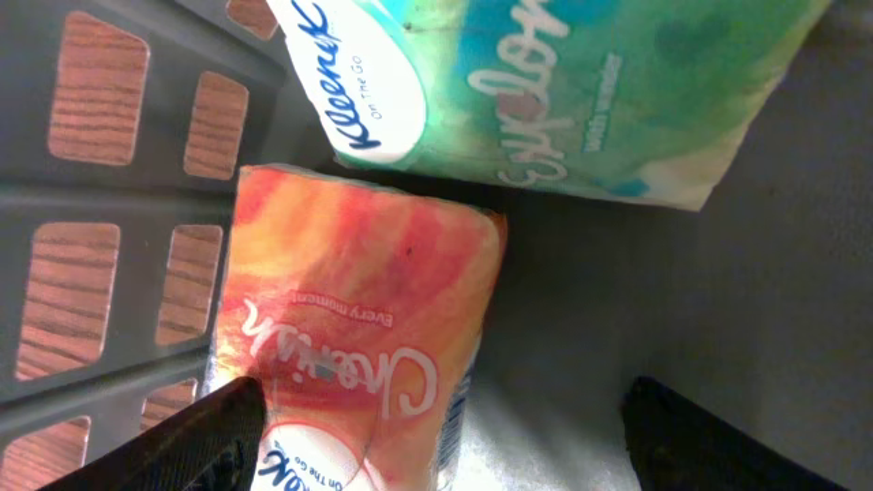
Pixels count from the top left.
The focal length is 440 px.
what in-plane offset gets the end effector aligned with the bag at <583, 97> in the wrist cam view
Measure in inches.
Right: 0.8 inches and up: 2.5 inches.
